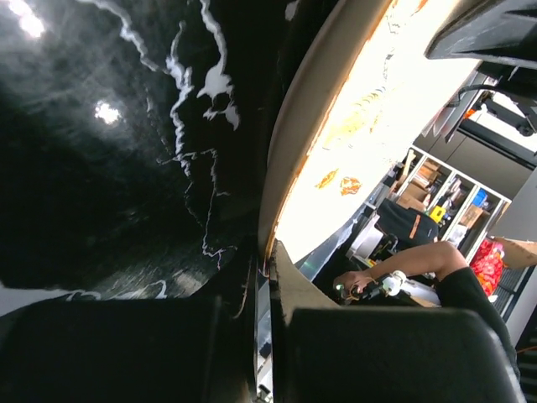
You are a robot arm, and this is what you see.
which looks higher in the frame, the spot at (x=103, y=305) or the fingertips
the fingertips
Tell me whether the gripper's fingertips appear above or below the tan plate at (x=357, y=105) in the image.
below
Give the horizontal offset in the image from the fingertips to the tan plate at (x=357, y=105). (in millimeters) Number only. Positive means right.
+44
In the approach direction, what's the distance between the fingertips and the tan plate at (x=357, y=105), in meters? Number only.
0.057
